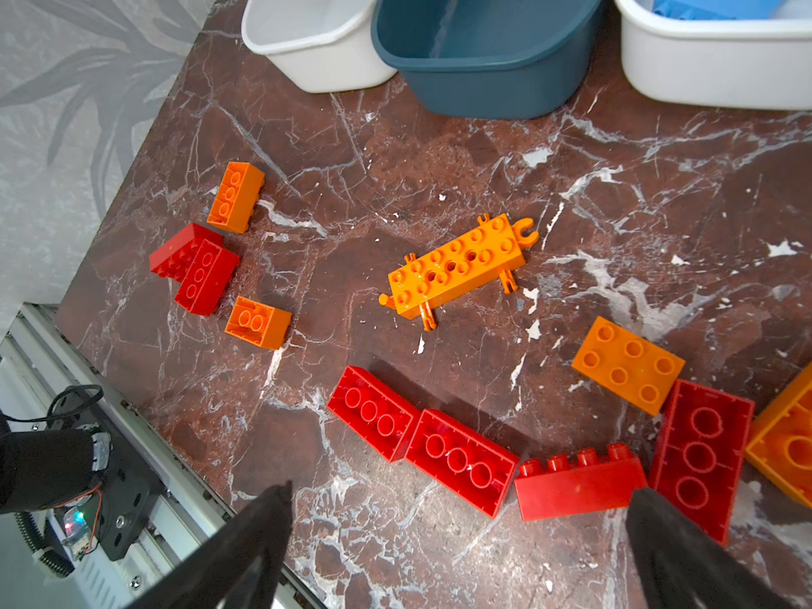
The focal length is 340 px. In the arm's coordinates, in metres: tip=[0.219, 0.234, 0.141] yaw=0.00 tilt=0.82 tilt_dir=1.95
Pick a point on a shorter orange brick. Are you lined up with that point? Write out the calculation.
Shorter orange brick: at (259, 322)
Where the gripper would land if lowered straight down: (529, 452)
Error right in the picture ≈ -0.222 m
Error up in the picture ≈ 0.093 m
Picture right, in the arm's axes = (cos(yaw), sin(yaw)) = (cos(0.00), sin(0.00)) = (1.000, 0.000)
Picture up, in the arm's axes = (-sin(yaw), cos(yaw)) = (0.000, 1.000)
Move = error right × picture right + error up × picture up = -0.222 × (1.000, 0.000) + 0.093 × (0.000, 1.000) = (-0.222, 0.093) m
New position = tip + move = (0.219, 0.234) + (-0.222, 0.093) = (-0.003, 0.327) m
Length of the move = √((-0.222)² + 0.093²) = 0.241 m
Lined up (within 0.02 m)? 0.241 ≥ 0.02, so no
